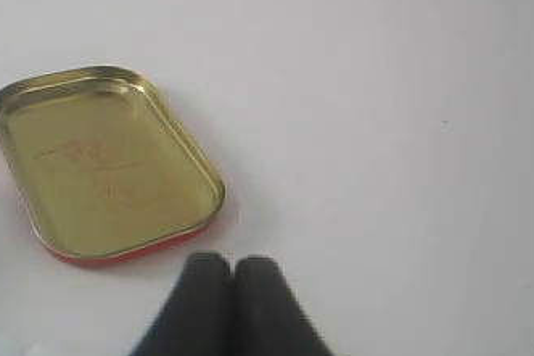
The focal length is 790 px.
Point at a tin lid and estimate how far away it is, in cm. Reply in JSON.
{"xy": [115, 181], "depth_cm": 38.7}
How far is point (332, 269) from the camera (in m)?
0.352
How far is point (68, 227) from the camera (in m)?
0.361
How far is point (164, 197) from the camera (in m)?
0.380
